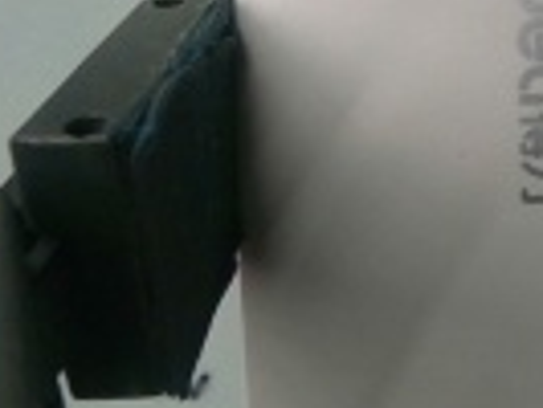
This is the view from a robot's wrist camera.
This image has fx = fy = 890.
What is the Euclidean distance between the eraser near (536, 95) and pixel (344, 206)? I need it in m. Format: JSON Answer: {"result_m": 0.024}
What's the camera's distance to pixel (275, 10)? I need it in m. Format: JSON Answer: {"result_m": 0.096}
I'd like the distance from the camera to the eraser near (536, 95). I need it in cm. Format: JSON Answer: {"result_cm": 8.8}
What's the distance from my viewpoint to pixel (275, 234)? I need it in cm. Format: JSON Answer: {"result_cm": 9.9}
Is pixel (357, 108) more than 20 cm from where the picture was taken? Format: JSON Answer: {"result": false}
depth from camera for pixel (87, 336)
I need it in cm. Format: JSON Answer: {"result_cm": 8.3}
